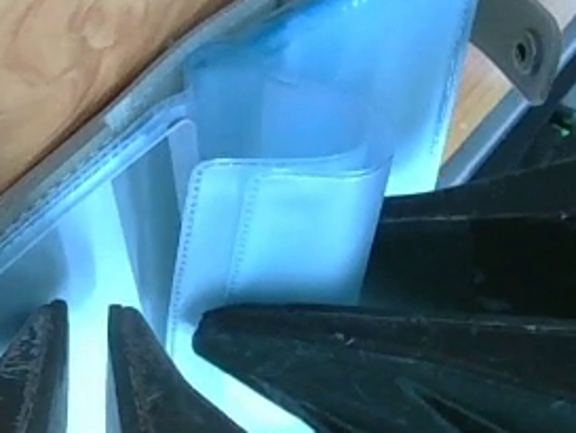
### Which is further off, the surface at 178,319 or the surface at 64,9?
surface at 178,319

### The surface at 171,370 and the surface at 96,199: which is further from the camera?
surface at 96,199

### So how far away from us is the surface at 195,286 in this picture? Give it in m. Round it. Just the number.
0.16

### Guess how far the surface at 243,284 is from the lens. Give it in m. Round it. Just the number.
0.17

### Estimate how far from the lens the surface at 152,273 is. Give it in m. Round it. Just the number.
0.17

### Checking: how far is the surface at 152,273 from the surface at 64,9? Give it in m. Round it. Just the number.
0.06

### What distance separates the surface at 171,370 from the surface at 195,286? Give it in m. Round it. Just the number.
0.05

